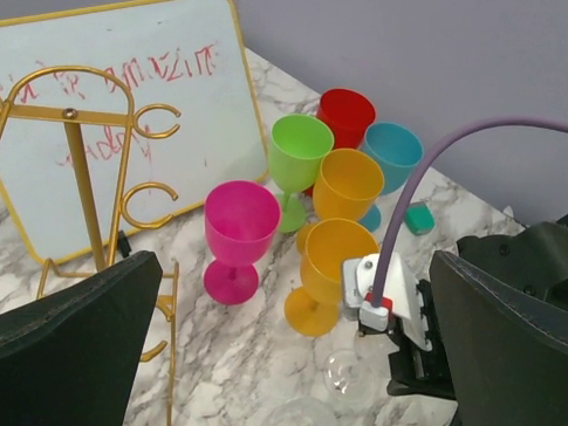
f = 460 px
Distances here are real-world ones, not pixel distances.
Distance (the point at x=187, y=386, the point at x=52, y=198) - 27.9 cm
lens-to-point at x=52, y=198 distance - 57.0 cm
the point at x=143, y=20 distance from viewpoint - 58.3 cm
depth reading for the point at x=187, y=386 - 55.1 cm
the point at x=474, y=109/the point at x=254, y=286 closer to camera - The point at x=254, y=286
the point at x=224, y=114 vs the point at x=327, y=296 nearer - The point at x=327, y=296
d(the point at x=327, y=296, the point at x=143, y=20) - 41.1 cm
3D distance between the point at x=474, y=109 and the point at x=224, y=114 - 43.5 cm
